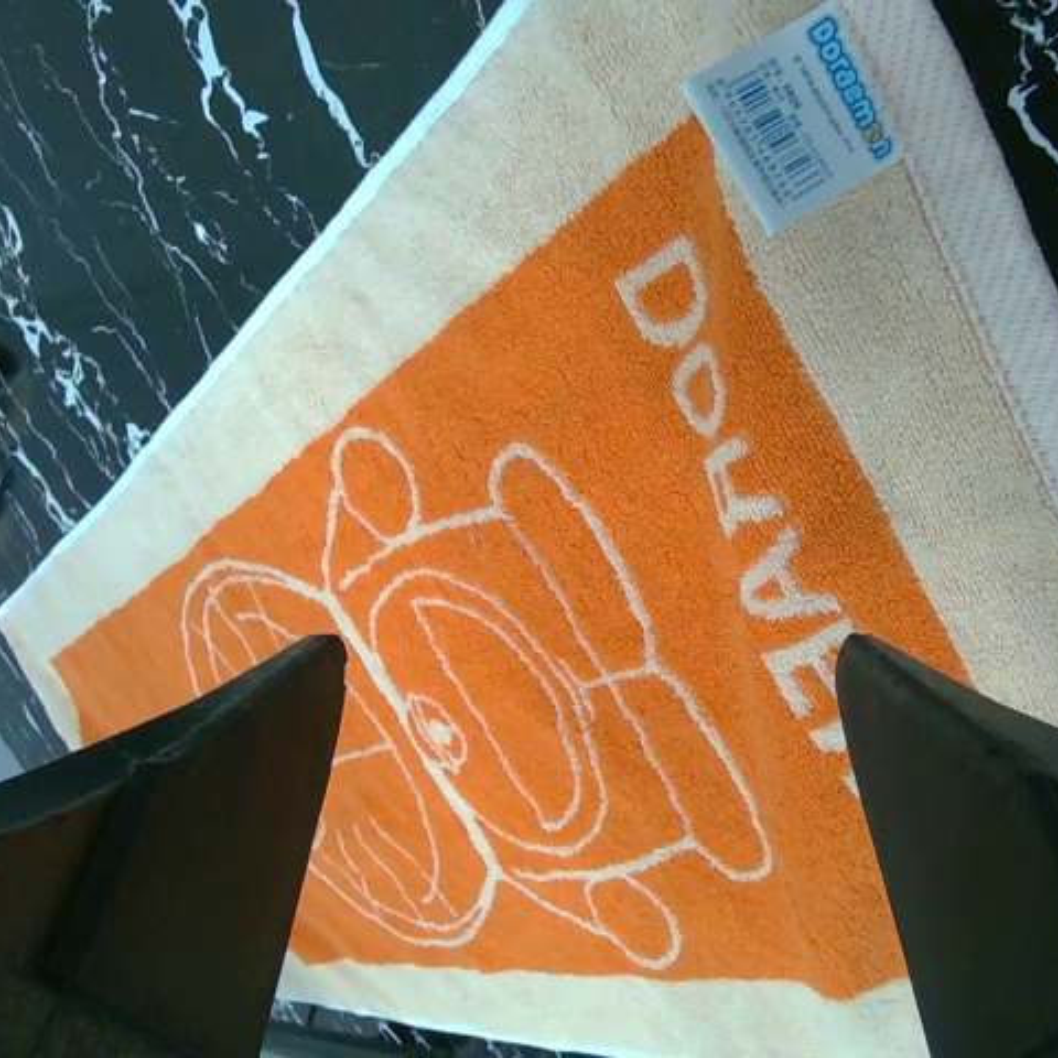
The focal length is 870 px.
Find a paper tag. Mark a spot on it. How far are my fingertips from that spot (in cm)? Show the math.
Where the fingertips would meet: pixel (589, 651), depth: about 14.9 cm
Paper tag: pixel (790, 115), depth: about 17.3 cm
Forward = object depth - fingertip depth = 17.3 - 14.9 = 2.4 cm
Right of the fingertips: about 4.0 cm
Down from the fingertips: about -10.5 cm
Total distance = sqrt(forward^2 + right^2 + down^2) = sqrt(2.4^2 + 4.0^2 + (-10.5)^2) = 11.5 cm
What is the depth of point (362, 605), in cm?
35.6
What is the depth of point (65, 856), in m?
0.071
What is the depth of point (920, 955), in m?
0.113
